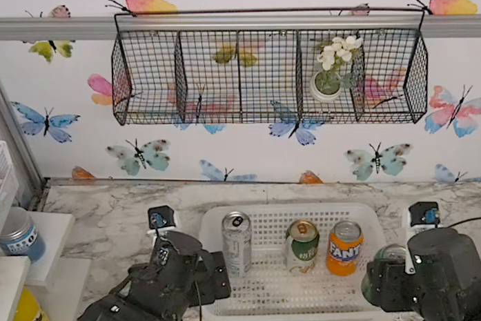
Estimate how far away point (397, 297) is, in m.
0.691
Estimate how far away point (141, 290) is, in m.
0.608
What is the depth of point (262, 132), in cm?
115.7
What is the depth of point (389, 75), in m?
1.022
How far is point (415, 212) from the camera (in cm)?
68.1
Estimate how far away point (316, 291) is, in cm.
104.6
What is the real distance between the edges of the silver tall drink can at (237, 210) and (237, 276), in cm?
14.1
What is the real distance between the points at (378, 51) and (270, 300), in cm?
51.7
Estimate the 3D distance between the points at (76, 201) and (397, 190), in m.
0.749
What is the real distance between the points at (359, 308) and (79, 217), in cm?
64.9
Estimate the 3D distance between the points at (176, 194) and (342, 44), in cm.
52.2
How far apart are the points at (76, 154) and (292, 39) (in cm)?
57.4
